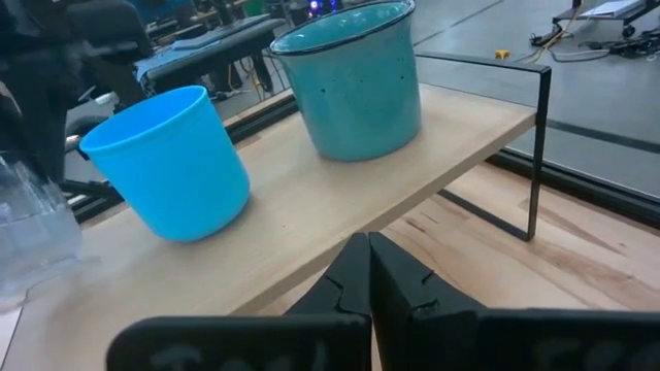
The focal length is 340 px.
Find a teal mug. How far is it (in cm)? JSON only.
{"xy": [355, 76], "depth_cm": 22.4}
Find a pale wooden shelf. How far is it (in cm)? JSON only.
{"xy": [414, 169], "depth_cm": 24.3}
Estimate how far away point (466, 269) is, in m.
0.328
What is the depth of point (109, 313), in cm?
21.5
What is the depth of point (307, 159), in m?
0.300
